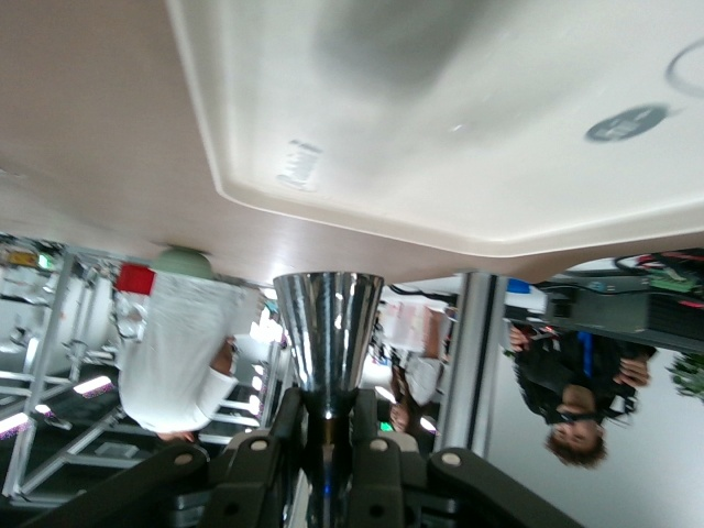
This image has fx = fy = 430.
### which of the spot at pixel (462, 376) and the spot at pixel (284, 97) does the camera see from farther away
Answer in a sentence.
Of the spot at pixel (462, 376) and the spot at pixel (284, 97), the one with the larger depth is the spot at pixel (462, 376).

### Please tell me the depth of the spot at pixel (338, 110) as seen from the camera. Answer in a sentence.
The camera's distance to the spot at pixel (338, 110) comes out to 17 cm.

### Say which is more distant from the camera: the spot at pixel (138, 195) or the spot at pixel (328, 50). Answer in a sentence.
In terms of distance to the camera, between the spot at pixel (138, 195) and the spot at pixel (328, 50) the larger belongs to the spot at pixel (138, 195).

